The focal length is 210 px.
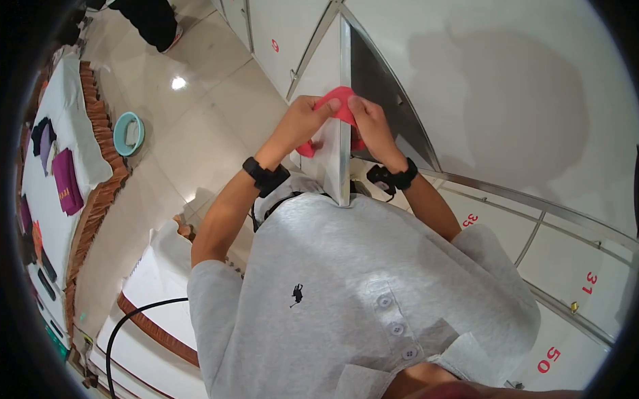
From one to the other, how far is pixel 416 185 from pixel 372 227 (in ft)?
0.399

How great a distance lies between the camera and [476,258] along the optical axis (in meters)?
0.242

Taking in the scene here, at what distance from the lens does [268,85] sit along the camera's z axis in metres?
1.206

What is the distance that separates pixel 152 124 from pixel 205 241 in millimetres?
1414

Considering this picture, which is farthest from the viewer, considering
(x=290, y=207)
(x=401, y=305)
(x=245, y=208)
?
(x=290, y=207)

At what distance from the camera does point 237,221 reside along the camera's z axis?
32.9cm

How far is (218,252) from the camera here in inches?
12.73

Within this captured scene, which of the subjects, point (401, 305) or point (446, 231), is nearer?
point (401, 305)

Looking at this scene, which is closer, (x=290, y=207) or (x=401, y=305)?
(x=401, y=305)

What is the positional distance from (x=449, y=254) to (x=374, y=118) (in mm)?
245

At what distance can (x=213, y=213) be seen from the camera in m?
0.314

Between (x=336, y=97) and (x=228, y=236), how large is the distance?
289 mm

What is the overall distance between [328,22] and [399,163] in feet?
1.085

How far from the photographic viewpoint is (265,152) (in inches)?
12.21

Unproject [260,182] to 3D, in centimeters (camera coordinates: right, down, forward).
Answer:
(-10.6, -3.0, 36.5)

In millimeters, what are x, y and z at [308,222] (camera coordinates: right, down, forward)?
(-18, 39, 350)

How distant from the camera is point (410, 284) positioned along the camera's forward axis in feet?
0.657

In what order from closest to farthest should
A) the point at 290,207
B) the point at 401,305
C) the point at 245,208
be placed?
the point at 401,305 → the point at 245,208 → the point at 290,207

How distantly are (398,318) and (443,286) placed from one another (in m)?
0.070

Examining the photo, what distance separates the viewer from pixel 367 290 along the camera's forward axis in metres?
0.202

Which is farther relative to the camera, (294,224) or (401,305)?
(294,224)

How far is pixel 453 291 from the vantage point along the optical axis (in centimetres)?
18.2

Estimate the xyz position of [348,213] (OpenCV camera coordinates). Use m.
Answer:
(0.049, 0.024, 0.346)
